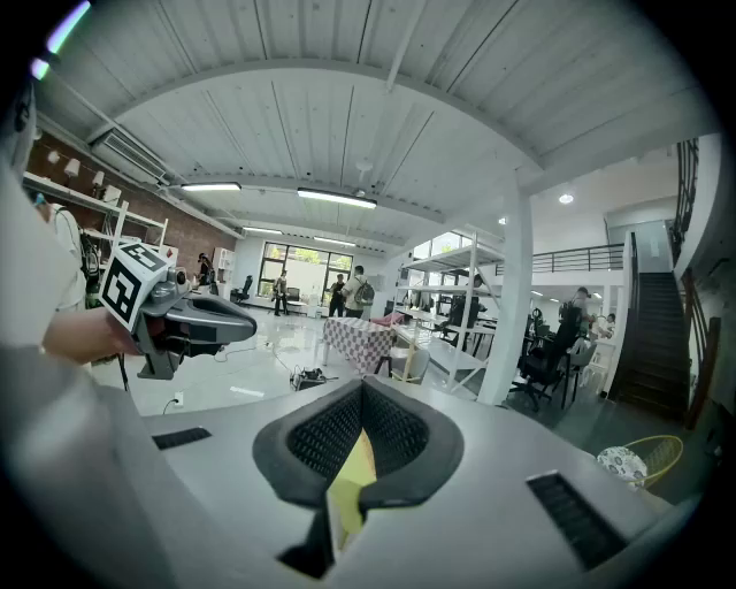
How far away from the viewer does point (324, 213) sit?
3.76 m

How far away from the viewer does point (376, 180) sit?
2.34 m

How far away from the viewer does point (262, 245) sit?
5.08 m

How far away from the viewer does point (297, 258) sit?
5.07 m

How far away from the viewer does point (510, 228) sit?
1.52 m

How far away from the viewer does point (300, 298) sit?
5.18 m

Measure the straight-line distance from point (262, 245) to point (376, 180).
4.44 m

